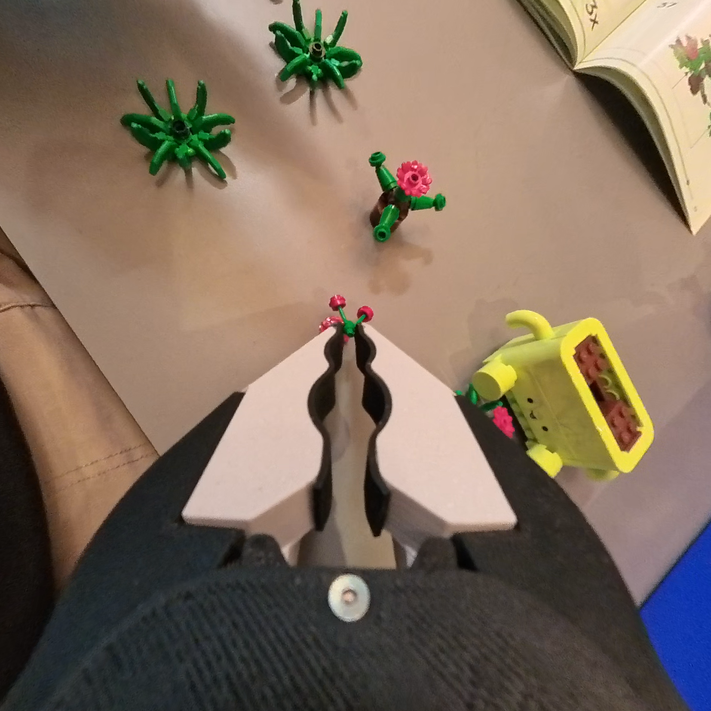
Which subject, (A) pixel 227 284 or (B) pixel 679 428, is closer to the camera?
(A) pixel 227 284

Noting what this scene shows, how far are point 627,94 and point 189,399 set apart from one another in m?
0.294

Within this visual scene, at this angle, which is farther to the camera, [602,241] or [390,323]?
[602,241]

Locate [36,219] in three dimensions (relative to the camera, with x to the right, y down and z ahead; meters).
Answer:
(-0.130, -0.055, 0.140)

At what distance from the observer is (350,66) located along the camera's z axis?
0.553 ft

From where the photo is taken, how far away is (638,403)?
159mm

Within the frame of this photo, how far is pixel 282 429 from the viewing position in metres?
0.083

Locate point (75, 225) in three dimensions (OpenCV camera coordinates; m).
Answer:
(-0.117, -0.054, 0.143)

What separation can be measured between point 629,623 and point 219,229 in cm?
17.7

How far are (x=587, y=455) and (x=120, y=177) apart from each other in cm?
23.8

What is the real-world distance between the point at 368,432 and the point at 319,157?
138 mm

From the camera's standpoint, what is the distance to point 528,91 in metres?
0.207

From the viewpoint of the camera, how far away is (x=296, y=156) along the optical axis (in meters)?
0.169

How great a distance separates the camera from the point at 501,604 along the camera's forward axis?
0.162ft

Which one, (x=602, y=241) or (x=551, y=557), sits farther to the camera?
(x=602, y=241)

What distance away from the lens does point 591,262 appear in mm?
210

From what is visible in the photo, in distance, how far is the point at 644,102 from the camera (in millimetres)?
204

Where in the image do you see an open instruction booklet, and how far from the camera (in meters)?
(653,57), 0.204 meters
